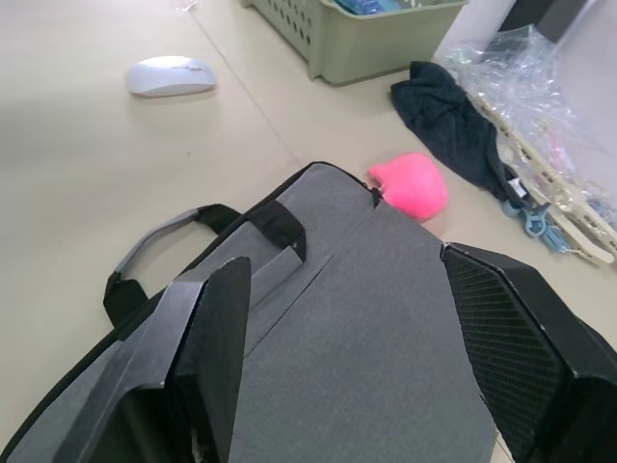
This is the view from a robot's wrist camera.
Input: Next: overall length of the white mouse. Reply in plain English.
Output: My estimate is 11 cm.
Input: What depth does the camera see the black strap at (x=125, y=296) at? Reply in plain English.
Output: Its depth is about 32 cm.
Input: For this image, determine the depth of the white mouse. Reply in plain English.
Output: Looks like 48 cm.
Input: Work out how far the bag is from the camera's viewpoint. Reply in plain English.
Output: Roughly 31 cm.
